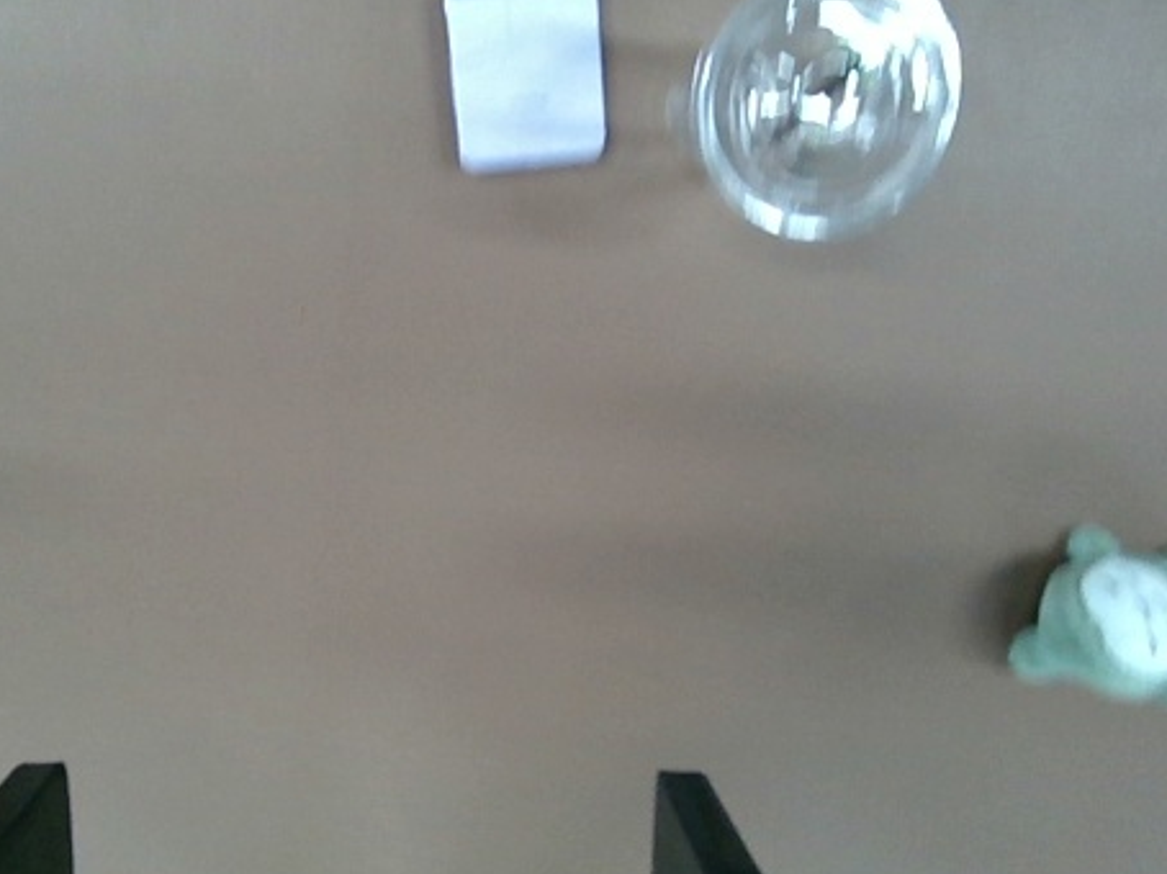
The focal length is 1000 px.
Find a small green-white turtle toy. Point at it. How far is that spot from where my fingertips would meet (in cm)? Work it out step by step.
Where the fingertips would meet: pixel (372, 795), depth ≈ 16.4 cm
Small green-white turtle toy: pixel (1132, 628), depth ≈ 52.6 cm
Ahead = object depth − fingertip depth = 52.6 − 16.4 = 36.2 cm
Right of the fingertips ≈ 38.1 cm
Down from the fingertips ≈ 4.5 cm
Total distance = √(ahead² + right² + down²) = √(36.2² + 38.1² + 4.5²) = 52.7 cm
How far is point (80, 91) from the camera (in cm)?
50.6
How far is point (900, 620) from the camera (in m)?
0.592
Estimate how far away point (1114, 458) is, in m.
0.563
